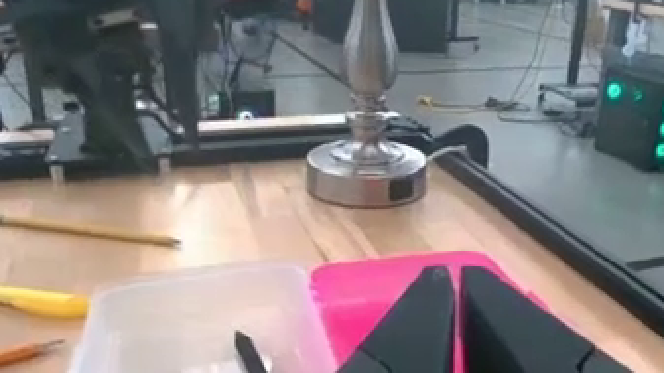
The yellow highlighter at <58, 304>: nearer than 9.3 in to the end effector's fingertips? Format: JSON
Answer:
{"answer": false}
